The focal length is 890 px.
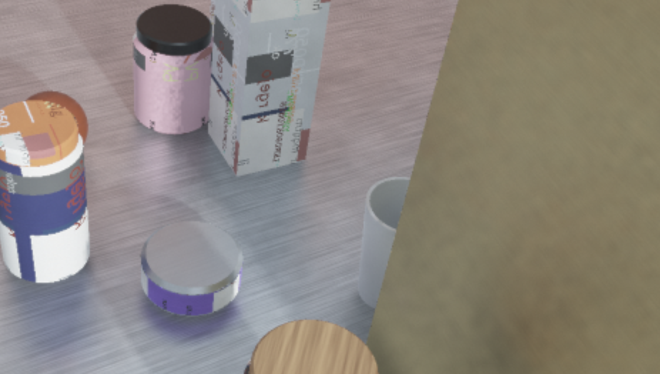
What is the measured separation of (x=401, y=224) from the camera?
0.64 m

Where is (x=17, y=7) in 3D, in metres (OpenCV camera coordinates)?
(-0.362, -0.207, 1.041)

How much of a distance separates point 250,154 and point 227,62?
0.306 ft

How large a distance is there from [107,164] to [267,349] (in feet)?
1.24

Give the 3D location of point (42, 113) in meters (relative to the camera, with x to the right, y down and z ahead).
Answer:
(-0.220, -0.056, 0.683)

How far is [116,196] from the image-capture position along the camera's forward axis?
2.728ft

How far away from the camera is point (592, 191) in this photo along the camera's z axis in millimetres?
438

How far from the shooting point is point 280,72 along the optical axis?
81.3 centimetres

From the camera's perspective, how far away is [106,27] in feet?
3.40

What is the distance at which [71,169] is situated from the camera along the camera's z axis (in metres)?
0.68

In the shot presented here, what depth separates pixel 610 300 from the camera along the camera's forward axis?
0.44 m

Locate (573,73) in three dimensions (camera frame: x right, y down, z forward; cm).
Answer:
(11.9, -5.5, 43.7)

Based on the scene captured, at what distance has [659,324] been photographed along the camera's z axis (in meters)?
0.41

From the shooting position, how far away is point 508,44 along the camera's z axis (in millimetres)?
483
